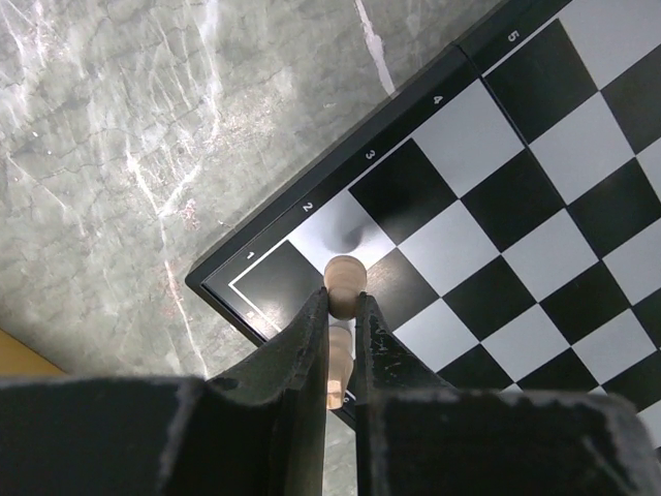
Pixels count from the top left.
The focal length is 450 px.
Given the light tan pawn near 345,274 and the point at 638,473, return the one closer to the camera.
the point at 638,473
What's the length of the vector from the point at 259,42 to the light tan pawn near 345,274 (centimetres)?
~9.2 cm
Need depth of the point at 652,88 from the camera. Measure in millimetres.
~157 mm
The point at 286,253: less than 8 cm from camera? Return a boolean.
false
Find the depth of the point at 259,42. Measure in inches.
~6.7 in
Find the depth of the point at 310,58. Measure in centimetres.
~17.1 cm
